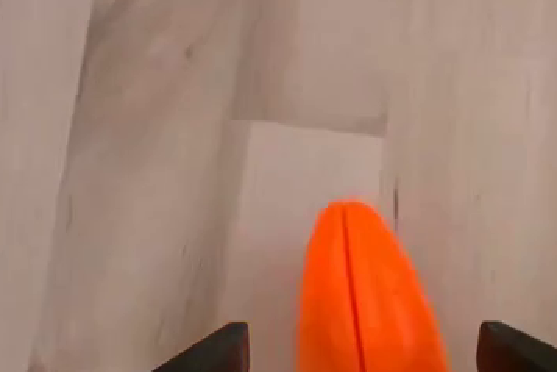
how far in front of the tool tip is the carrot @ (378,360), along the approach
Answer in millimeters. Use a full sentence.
To be level with the carrot @ (378,360), the gripper must still advance 6 millimeters.
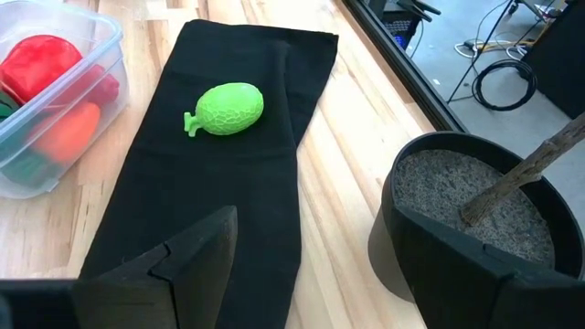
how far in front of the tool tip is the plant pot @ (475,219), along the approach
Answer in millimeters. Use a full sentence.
To be level with the plant pot @ (475,219), the gripper must still advance 68 millimeters.
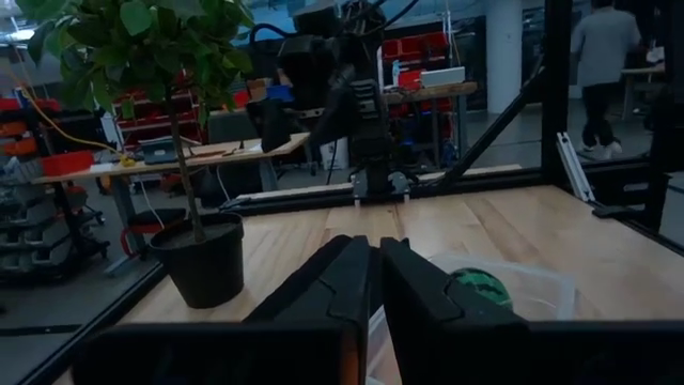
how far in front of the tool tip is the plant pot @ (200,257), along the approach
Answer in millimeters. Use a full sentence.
To be level with the plant pot @ (200,257), the gripper must still advance 290 millimeters.
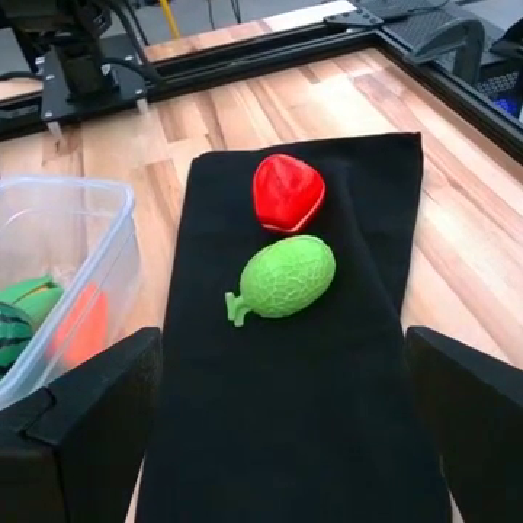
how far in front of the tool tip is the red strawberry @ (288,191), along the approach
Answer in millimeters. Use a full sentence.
To be level with the red strawberry @ (288,191), the gripper must still advance 266 millimeters.
